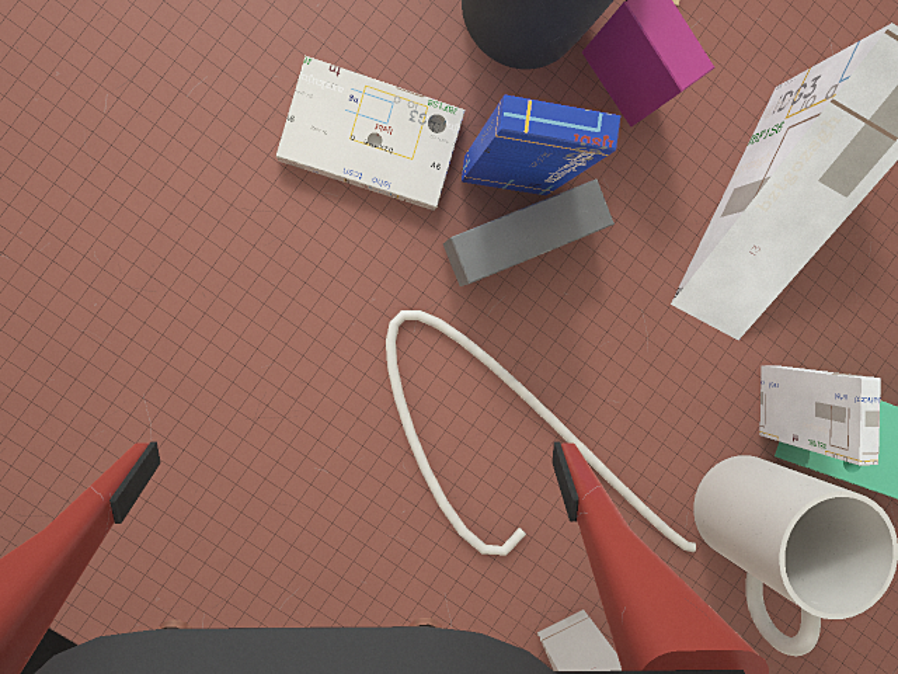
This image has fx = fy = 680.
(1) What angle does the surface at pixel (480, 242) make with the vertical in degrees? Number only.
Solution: 90
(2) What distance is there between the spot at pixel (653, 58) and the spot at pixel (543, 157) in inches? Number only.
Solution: 3.7
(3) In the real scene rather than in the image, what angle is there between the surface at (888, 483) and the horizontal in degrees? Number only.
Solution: 0
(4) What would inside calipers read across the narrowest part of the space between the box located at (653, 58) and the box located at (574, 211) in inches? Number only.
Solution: 2.1
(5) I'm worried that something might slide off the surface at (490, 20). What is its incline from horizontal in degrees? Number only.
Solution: 88
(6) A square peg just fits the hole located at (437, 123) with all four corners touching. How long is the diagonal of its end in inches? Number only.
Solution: 0.4
